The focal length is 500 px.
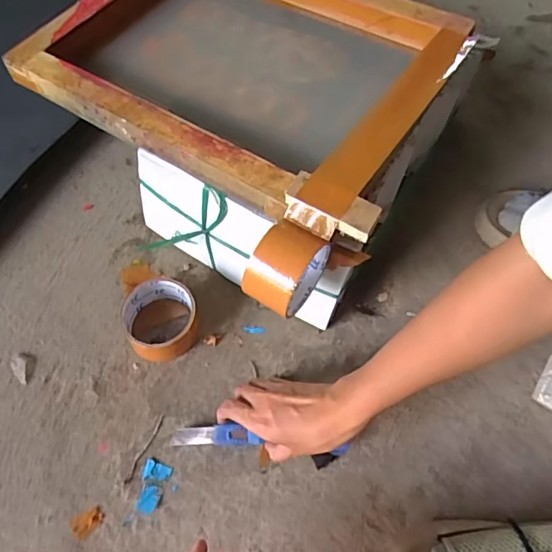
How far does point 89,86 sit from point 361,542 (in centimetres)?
54.5

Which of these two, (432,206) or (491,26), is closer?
(432,206)

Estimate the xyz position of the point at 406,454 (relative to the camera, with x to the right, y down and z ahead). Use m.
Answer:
(0.132, 0.178, 0.535)

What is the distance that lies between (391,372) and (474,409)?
0.214m

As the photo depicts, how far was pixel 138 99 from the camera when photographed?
1.725 ft

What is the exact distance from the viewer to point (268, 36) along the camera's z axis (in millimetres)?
637

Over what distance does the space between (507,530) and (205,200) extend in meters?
0.414

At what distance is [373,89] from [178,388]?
1.386 feet

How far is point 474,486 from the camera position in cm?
52.4

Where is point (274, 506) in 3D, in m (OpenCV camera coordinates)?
(-0.002, 0.219, 0.513)

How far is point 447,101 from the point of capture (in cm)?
59.1

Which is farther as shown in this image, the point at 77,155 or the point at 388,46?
the point at 77,155

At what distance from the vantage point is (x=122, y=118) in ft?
1.708

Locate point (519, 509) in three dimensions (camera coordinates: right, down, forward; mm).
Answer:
(236, 223, 521)

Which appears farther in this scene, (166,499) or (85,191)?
(85,191)

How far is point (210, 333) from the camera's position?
60.0 cm

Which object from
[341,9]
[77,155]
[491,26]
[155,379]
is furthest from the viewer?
[491,26]

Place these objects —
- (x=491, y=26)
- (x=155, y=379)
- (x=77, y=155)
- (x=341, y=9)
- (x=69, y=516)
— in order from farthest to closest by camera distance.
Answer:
(x=491, y=26) → (x=77, y=155) → (x=341, y=9) → (x=155, y=379) → (x=69, y=516)

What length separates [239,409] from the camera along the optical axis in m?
0.481

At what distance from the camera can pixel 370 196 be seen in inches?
21.00

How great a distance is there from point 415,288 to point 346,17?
37.0cm

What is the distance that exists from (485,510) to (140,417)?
1.168 ft

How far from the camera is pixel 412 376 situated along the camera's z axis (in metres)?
0.388
